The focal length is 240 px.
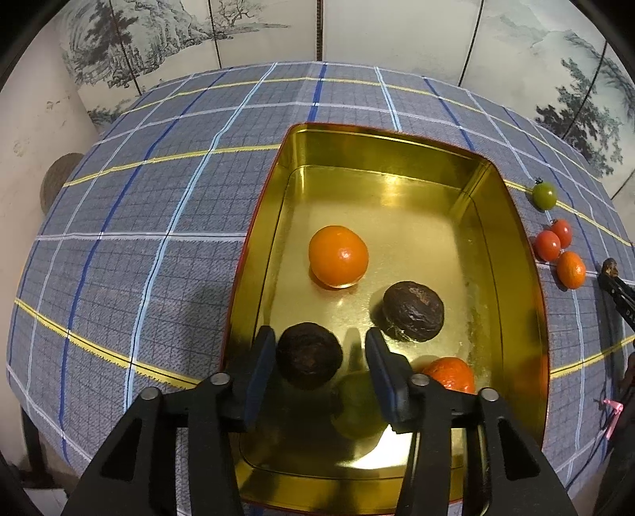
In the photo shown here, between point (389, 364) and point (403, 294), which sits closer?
point (389, 364)

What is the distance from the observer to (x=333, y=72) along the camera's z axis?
0.34m

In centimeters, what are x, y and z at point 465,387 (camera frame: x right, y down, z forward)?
(7.9, 6.4, 10.2)

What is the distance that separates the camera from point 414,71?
57.2 centimetres

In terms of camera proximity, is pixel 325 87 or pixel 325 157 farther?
pixel 325 87

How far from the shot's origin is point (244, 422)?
0.06 metres

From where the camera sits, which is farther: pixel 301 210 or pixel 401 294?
pixel 301 210

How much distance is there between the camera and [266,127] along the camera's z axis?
24.2 cm

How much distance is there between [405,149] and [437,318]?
0.442ft

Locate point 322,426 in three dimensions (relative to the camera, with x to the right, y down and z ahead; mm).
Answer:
(2, 91, 119)

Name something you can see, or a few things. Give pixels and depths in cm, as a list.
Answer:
- dark round fruit (308, 354): 11.8 cm

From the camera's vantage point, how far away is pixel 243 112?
0.865 ft

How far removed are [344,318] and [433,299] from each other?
5.6 cm

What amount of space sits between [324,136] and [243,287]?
0.13m

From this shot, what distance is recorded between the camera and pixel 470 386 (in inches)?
4.07

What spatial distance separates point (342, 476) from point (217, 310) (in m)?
0.13

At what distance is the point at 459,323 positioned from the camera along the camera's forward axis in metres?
0.15

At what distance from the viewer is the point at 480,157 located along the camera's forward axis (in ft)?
0.52
